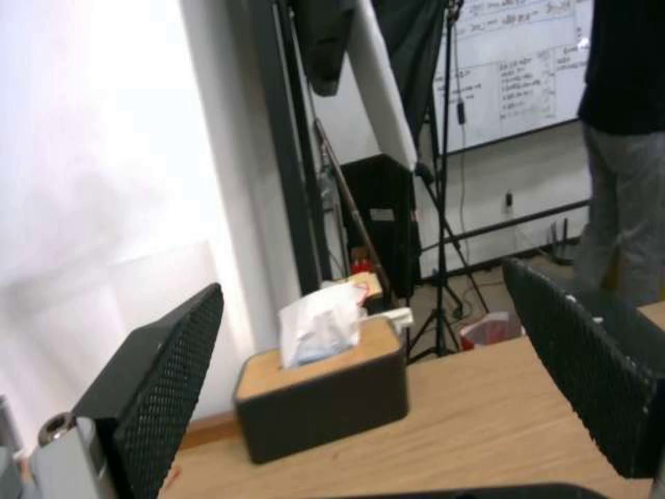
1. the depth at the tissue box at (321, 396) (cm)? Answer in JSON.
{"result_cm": 46.3}
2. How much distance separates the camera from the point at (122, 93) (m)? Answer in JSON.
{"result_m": 0.445}
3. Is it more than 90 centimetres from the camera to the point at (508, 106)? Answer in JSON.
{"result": true}
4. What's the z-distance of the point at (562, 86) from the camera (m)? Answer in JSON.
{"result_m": 2.163}
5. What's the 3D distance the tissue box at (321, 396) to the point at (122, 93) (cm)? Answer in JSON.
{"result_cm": 40.4}
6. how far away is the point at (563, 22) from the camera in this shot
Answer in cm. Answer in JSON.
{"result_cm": 208.0}
